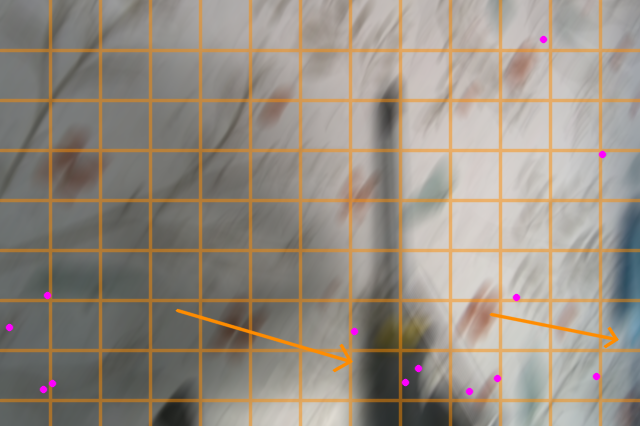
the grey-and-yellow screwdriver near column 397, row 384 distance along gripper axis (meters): 0.02
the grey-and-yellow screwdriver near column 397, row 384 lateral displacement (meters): right by 0.03
